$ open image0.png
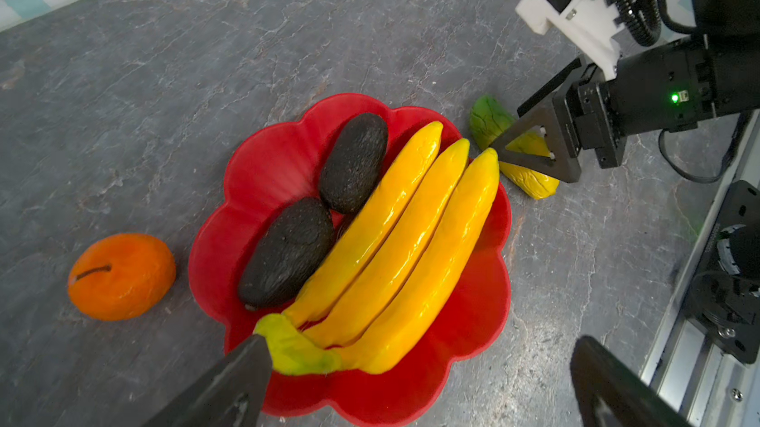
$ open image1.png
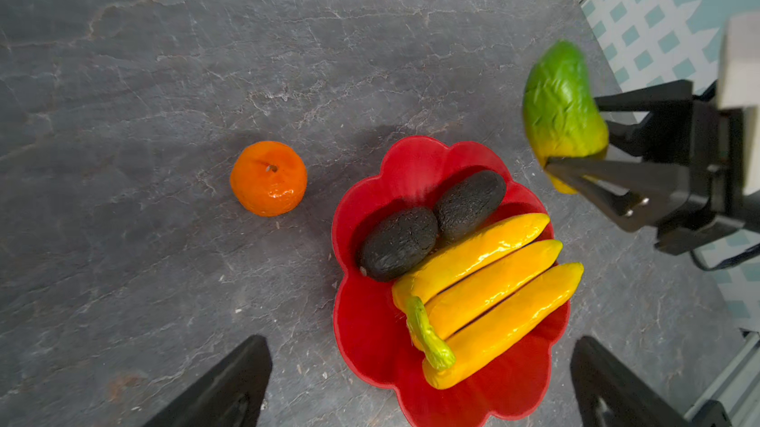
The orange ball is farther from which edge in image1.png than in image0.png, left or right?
Left.
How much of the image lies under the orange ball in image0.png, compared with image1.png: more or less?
Less.
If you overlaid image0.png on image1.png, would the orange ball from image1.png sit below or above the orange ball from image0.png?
Above.
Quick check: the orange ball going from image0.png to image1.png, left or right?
Right.
